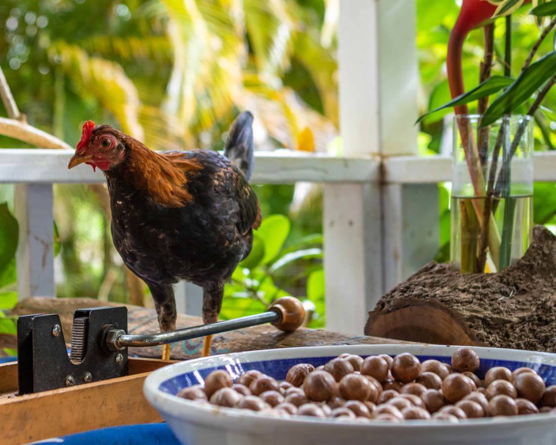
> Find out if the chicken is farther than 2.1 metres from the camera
No
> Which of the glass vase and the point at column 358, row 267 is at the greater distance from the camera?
point at column 358, row 267
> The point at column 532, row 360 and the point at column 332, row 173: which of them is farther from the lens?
point at column 332, row 173
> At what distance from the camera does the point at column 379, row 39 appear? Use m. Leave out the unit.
2.18
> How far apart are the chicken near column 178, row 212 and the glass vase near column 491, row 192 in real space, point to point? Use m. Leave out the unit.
0.51
